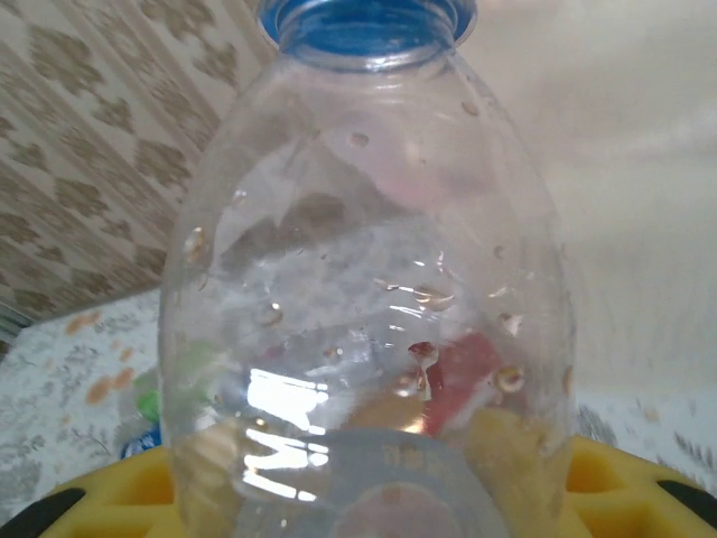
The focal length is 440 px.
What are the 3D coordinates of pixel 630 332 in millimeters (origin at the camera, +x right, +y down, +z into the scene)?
(206, 49, 333)

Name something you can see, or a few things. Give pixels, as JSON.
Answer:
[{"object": "blue-capped clear bottle", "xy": [370, 281]}]

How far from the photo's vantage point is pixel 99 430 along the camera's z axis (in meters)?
0.522

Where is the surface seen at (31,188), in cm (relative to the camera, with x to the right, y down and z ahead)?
(-42.7, -10.3, 56.0)

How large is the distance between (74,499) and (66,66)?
0.509 metres

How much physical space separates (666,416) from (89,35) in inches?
22.78

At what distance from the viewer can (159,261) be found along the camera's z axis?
0.666 m

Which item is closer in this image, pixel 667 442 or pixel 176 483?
pixel 176 483

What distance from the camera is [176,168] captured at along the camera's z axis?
529 mm

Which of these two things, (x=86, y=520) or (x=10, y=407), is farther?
(x=10, y=407)

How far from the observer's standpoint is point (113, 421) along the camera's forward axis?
52.1cm

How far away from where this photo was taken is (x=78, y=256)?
66.2 cm

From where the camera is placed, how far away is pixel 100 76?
441 mm

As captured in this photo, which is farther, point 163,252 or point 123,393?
point 163,252

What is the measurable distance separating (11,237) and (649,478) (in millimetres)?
798

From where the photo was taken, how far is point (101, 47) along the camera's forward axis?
41.7 centimetres

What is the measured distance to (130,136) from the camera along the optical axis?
0.494 m

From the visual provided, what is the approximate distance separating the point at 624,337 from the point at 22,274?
2.750 feet
